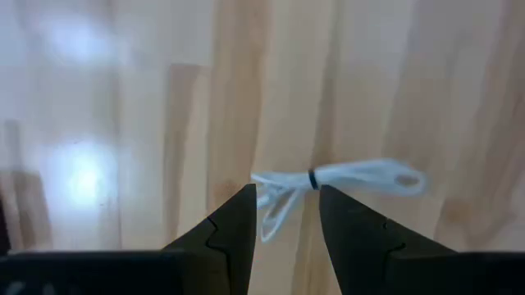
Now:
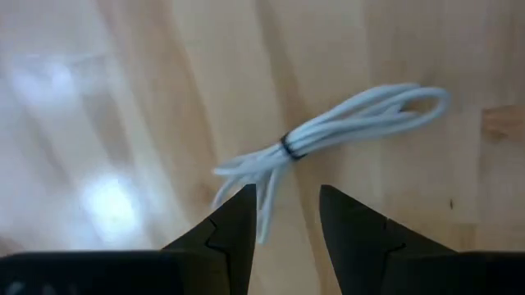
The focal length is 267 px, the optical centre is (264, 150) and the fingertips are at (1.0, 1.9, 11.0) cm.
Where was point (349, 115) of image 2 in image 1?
[360, 170]
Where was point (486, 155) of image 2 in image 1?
[440, 230]
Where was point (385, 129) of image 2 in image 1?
[382, 189]
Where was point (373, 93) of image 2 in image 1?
[380, 163]
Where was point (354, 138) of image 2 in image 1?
[361, 187]
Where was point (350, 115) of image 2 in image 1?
[361, 169]
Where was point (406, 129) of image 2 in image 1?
[395, 193]
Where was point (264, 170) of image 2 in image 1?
[289, 188]
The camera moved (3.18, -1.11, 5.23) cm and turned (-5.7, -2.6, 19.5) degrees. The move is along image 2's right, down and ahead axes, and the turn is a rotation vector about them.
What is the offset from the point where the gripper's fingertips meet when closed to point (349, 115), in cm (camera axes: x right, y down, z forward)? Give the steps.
Match in image 1: (360, 170)
Lens distortion: small
Corrected for the turn = (360, 170) rotated by (5.7, 2.6, -19.5) degrees = (371, 108)
Parallax in x = 371 − 349 = 22 px
Pixels from centre = 371 − 264 = 107 px
Depth = (focal length × move right − pixels from centre × move ahead) ÷ parallax = (267 × 3.18 − 107 × 5.23) ÷ 22 = (849.06 − 559.61) ÷ 22 = 289.45 ÷ 22 = 13.2 cm
Right of the camera = (x − centre x) × depth ÷ focal length = (349 − 264) × 13.2 ÷ 267 = 4.2 cm
Down from the camera = (y − centre y) × depth ÷ focal length = (115 − 150) × 13.2 ÷ 267 = -1.7 cm
Offset = (right, down, depth) − fingertips = (4.2, -1.7, 13.2) − (1.0, 1.9, 11.0) = (3.2, -3.6, 2.2) cm
Between the fingers? no
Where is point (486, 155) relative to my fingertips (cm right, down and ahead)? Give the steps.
Match in image 1: (440, 230)
Lens distortion: small
Corrected for the turn = (440, 230) rotated by (5.7, 2.6, -19.5) degrees = (468, 139)
Parallax in x = 468 − 486 = -18 px
Pixels from centre = 468 − 264 = 204 px
Depth = (focal length × move right − pixels from centre × move ahead) ÷ parallax = (267 × 3.18 − 204 × 5.23) ÷ (-18) = (849.06 − 1066.92) ÷ (-18) = -217.86 ÷ (-18) = 12.1 cm
Right of the camera ≈ 10.2 cm
Down from the camera ≈ 0.2 cm
Offset = (right, down, depth) − fingertips = (10.2, 0.2, 12.1) − (1.0, 1.9, 11.0) = (9.2, -1.7, 1.1) cm
Between the fingers? no
